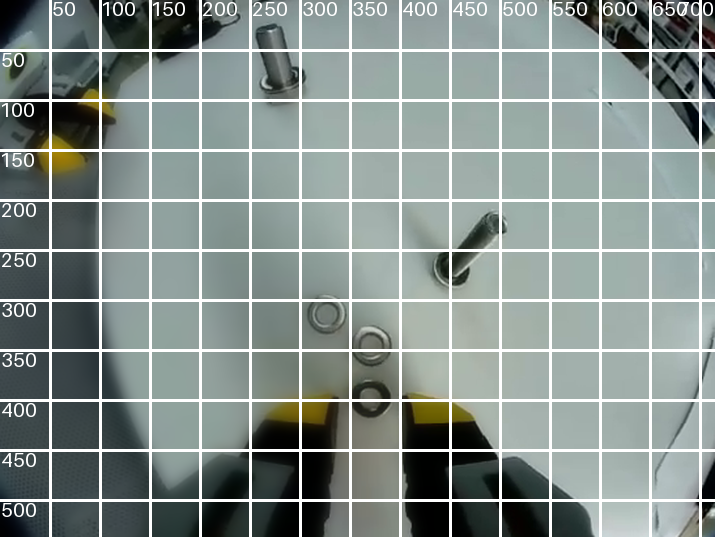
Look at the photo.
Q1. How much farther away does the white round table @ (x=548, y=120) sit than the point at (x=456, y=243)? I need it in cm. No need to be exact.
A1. The distance from the camera to the white round table @ (x=548, y=120) exceeds that to the point at (x=456, y=243) by 3 centimetres.

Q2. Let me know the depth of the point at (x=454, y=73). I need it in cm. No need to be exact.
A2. The z-distance from the camera to the point at (x=454, y=73) is 20 centimetres.

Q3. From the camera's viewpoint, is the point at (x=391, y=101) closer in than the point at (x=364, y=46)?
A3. Yes

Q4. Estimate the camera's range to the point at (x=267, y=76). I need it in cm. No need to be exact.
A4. Measured from the camera, the point at (x=267, y=76) is 17 centimetres away.

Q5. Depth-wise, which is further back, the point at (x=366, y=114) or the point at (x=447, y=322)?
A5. Between the point at (x=366, y=114) and the point at (x=447, y=322), the one lying at greater depth is the point at (x=366, y=114).

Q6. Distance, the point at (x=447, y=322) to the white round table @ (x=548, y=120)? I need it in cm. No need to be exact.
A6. Taking depth into account, the point at (x=447, y=322) and the white round table @ (x=548, y=120) are 21 centimetres apart.

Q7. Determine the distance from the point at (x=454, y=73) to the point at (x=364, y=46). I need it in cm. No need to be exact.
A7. The direct distance between the point at (x=454, y=73) and the point at (x=364, y=46) works out to 10 centimetres.

